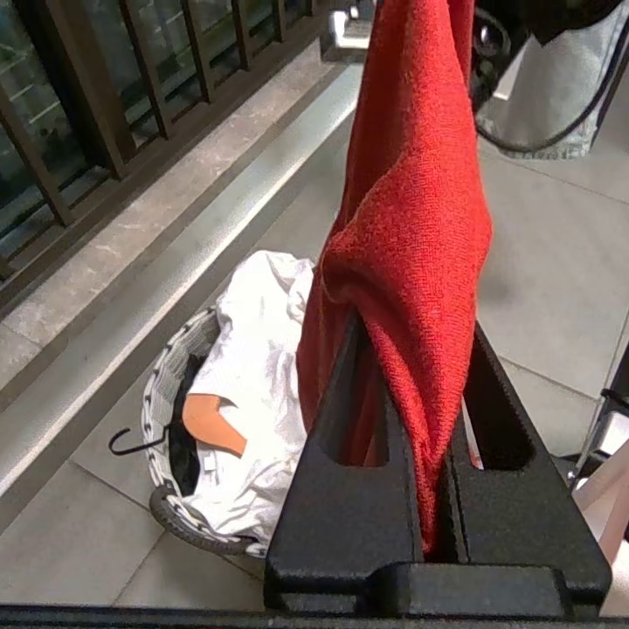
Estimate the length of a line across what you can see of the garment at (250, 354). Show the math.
True size ≈ 40.0 cm
Edges: (241, 534), (256, 252)
Size in pixels = √((256 - 241)² + (534 - 252)²) = 282 px
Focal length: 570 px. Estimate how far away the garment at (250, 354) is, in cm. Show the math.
Distance = focal length · true size / size in pixels = 570 · 40.0 / 282 = 80.9 cm
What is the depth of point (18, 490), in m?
0.97
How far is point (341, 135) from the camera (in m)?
1.56
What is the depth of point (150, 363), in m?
1.18
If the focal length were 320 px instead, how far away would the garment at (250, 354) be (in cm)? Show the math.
Distance = focal length · true size / size in pixels = 320 · 40.0 / 282 = 45.4 cm
